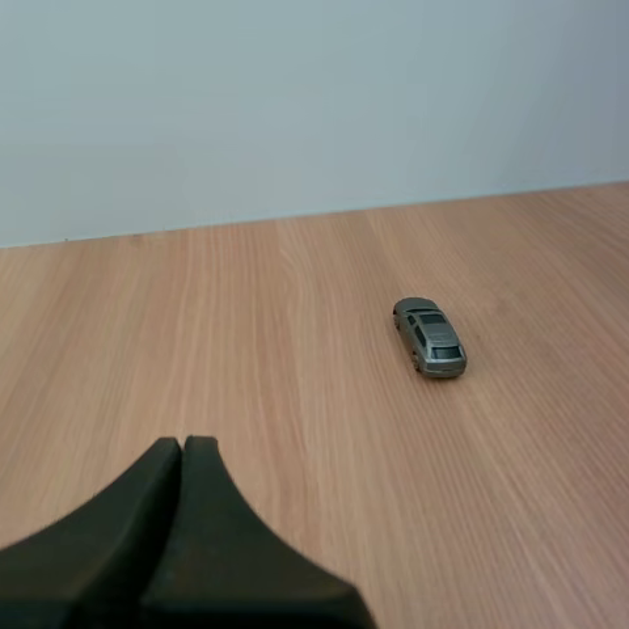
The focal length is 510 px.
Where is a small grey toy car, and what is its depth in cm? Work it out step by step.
Pixel: (438, 354)
Edge pixels: (408, 348), (451, 328)
Size in pixels = sqrt((451 - 408)**2 + (348 - 328)**2) = 47 px
True size ~ 2.6 cm
Depth = focal length * true size / size in pixels = 510 * 2.6 / 47 = 28.2 cm
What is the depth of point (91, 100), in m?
0.41
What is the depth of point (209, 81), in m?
0.41
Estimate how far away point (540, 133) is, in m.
0.43
